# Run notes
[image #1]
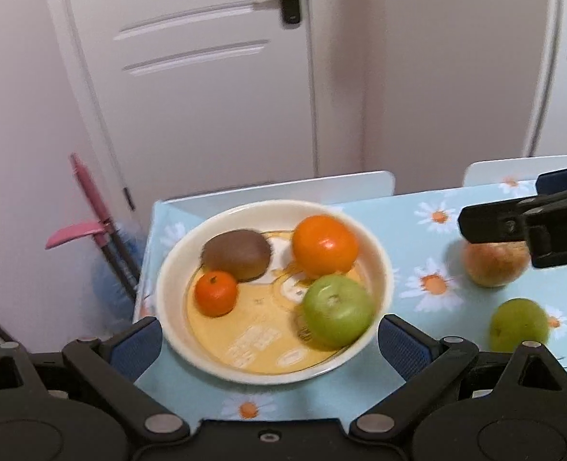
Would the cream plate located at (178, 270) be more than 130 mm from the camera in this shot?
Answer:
yes
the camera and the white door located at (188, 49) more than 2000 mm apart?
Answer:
no
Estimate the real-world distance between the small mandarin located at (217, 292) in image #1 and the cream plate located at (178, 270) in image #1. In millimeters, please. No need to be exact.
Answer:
around 53 mm
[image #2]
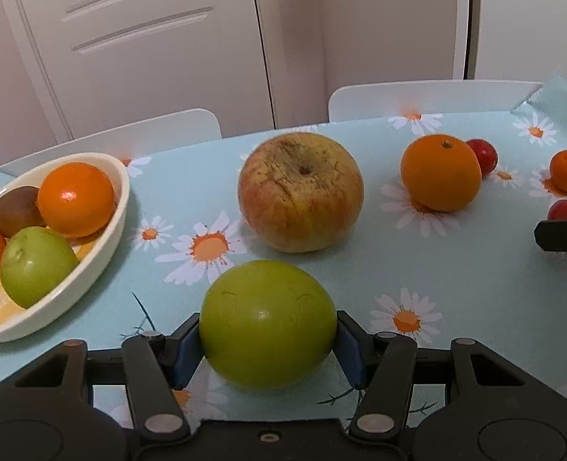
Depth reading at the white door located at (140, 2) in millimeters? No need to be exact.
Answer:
around 885 mm
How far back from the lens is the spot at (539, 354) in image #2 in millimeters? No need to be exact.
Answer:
around 149 mm
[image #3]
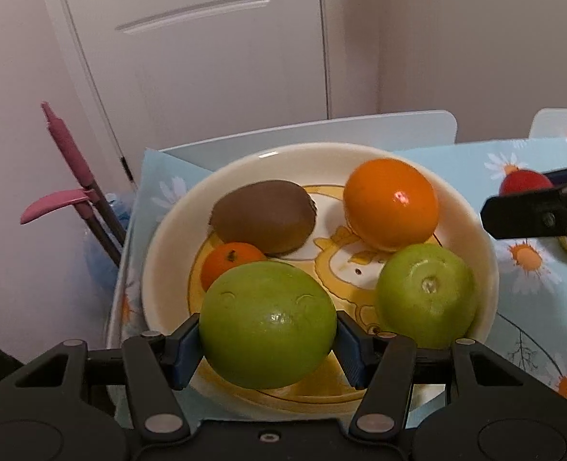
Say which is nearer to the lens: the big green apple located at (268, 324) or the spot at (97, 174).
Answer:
the big green apple located at (268, 324)
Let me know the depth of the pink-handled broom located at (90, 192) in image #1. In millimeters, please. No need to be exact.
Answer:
around 451 mm
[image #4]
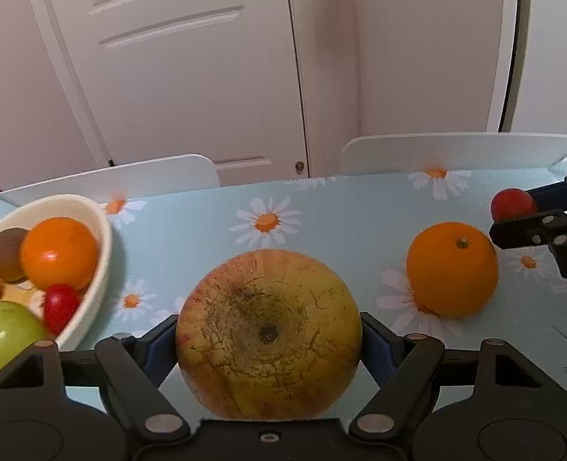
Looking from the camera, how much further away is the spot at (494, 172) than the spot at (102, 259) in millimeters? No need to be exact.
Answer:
around 69 mm
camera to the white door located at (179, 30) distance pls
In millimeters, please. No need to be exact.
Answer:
around 954 mm
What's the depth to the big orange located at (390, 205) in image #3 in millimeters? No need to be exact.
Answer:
around 190 mm
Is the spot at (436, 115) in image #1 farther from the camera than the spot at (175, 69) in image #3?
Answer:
no
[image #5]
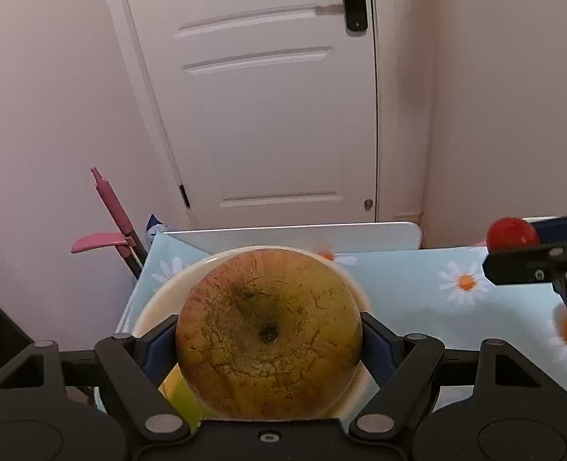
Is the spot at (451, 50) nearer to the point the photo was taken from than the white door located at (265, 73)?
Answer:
yes
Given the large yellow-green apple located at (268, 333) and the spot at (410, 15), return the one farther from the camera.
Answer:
the spot at (410, 15)
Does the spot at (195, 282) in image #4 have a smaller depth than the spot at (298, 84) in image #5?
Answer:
yes
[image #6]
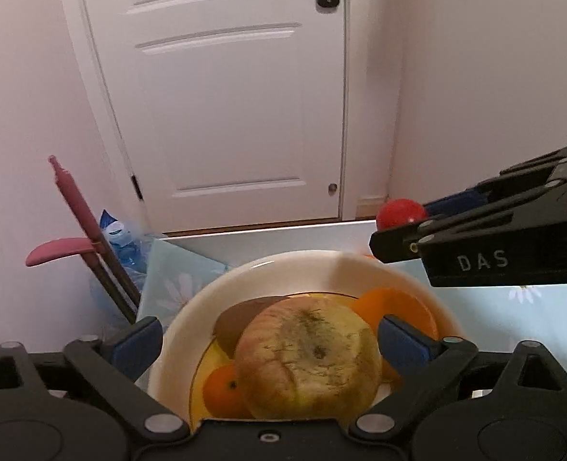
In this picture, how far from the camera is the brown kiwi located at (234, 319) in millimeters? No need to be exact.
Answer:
around 221 mm
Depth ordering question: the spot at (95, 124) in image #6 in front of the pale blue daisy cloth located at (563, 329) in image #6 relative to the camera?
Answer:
no
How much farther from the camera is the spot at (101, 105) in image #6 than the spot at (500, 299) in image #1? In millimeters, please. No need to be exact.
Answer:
712 mm
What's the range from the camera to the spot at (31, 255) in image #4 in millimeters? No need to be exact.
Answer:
around 204 mm
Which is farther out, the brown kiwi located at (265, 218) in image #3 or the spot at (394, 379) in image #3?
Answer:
the brown kiwi located at (265, 218) in image #3
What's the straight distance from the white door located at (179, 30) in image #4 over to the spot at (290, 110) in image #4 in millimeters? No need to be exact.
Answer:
around 458 mm
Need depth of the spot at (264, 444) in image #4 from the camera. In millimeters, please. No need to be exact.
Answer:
around 56 mm
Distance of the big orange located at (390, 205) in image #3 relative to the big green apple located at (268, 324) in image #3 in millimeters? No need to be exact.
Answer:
around 107 mm
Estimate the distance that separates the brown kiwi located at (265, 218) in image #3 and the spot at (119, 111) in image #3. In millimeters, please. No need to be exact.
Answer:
around 1094 mm
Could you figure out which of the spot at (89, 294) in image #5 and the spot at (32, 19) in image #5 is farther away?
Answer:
the spot at (89, 294) in image #5
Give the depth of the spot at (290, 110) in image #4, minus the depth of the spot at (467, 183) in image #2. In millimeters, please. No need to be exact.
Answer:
955 mm
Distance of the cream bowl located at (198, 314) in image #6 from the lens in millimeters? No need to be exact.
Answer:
around 233 mm
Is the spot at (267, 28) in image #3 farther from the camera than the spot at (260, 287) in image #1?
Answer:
yes
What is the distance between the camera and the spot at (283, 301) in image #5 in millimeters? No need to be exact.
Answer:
around 118 mm
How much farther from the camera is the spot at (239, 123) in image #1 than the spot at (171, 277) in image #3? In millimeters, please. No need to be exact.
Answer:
1028 mm
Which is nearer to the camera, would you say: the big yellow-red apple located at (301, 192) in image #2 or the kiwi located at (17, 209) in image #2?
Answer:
the big yellow-red apple
